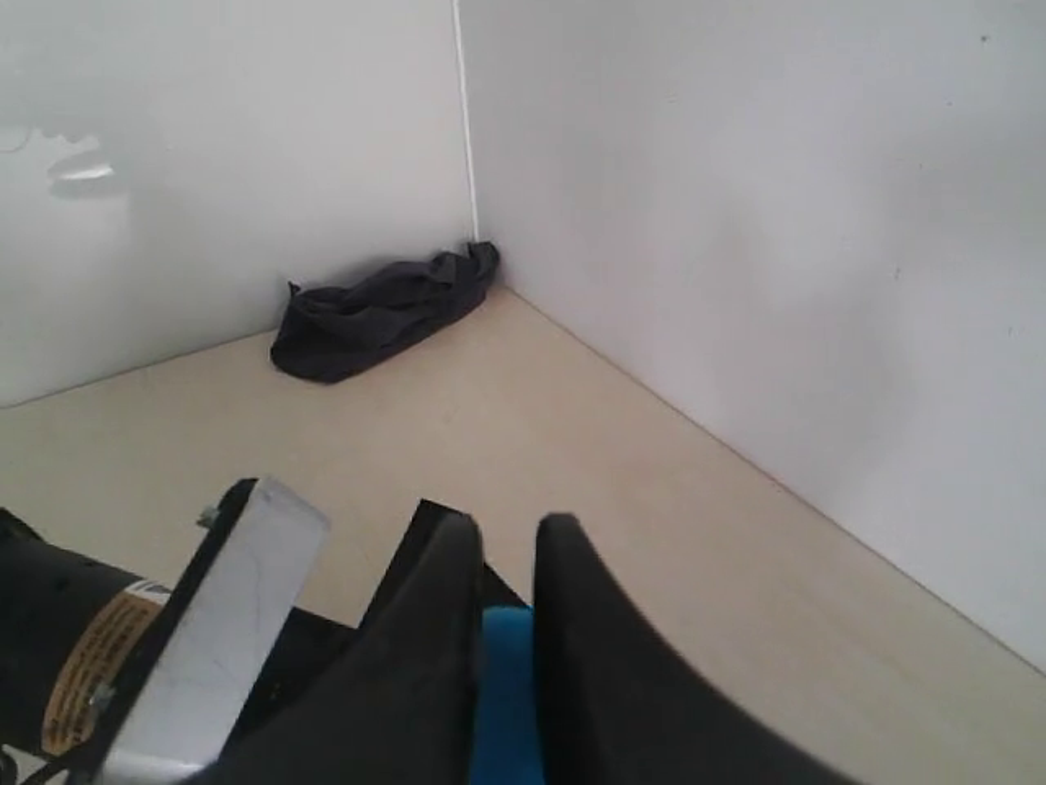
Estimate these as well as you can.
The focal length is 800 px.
### How long is the dark cloth in reality?
A. 27.1in B. 15.6in C. 46.9in D. 9.0in
D

